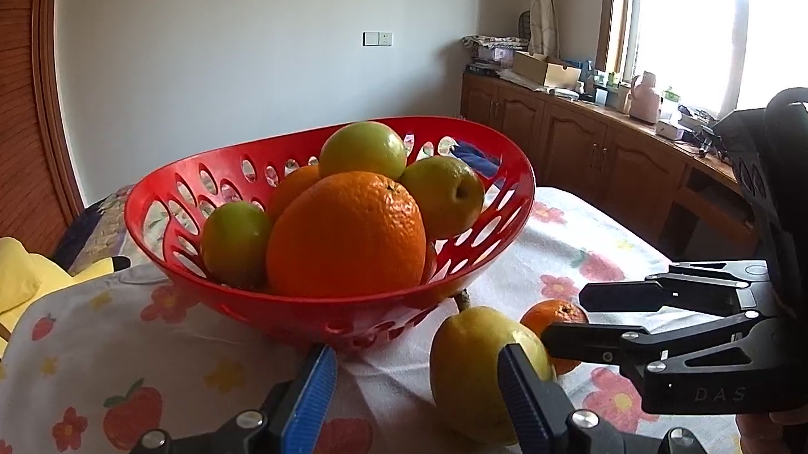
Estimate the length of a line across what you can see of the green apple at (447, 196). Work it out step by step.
Physical size: about 5.0 cm
Opposite edges: (428, 157), (465, 230)
Size in pixels = sqrt((465 - 428)^2 + (230 - 157)^2) = 82 px
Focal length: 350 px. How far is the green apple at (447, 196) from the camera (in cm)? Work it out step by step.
Depth = focal length * physical size / size in pixels = 350 * 5.0 / 82 = 21.3 cm
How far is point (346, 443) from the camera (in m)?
0.15
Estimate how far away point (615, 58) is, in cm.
143.0
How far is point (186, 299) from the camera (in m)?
0.23
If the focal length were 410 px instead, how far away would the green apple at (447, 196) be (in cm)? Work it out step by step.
Depth = focal length * physical size / size in pixels = 410 * 5.0 / 82 = 25.0 cm
